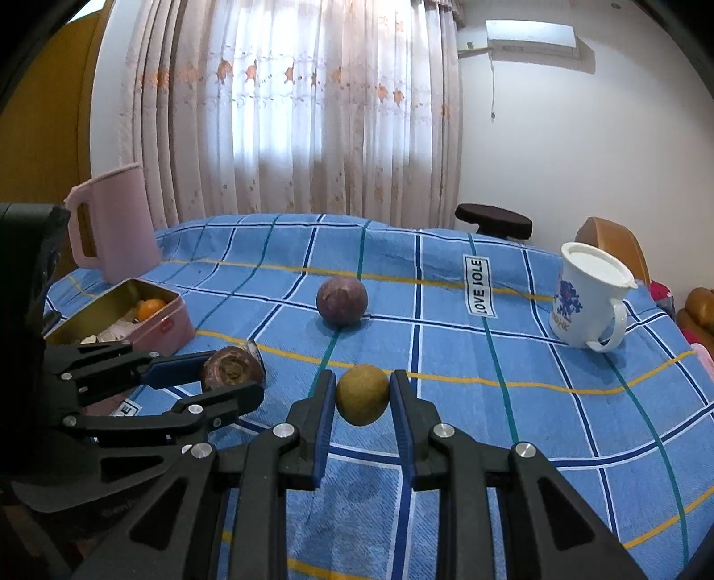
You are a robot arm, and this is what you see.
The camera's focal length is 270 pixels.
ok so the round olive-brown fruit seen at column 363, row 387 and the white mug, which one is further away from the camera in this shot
the white mug
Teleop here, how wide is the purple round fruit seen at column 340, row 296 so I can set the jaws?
49mm
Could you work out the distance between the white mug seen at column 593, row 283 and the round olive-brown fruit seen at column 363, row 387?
248mm
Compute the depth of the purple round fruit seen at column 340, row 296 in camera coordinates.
253mm
